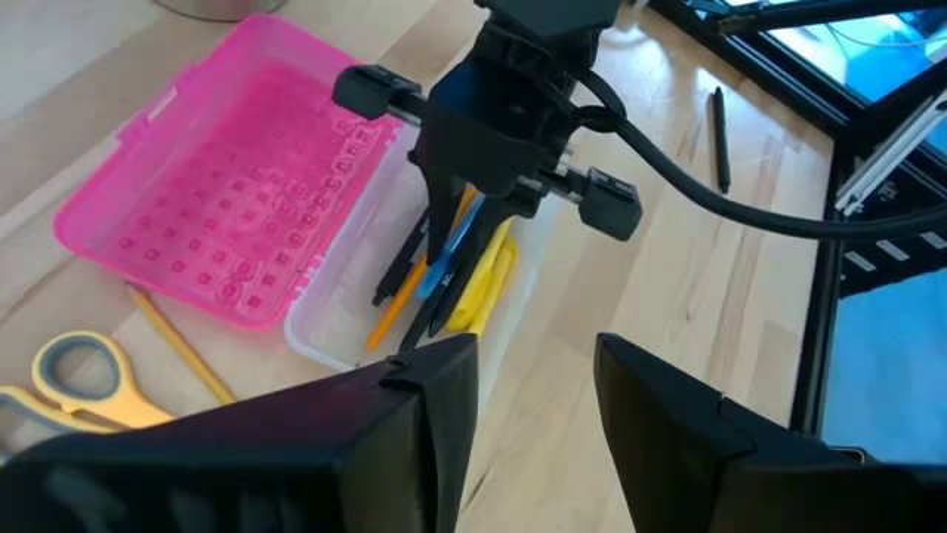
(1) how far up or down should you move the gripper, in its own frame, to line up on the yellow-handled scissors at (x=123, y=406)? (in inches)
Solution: It's 4 in down.
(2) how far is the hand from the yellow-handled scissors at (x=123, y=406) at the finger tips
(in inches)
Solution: Something like 10 in.
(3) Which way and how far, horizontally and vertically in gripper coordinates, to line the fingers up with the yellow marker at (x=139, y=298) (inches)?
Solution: Move the gripper 8 in to the left and 2 in down.
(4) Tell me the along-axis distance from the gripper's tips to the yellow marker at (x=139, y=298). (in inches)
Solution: 7 in.
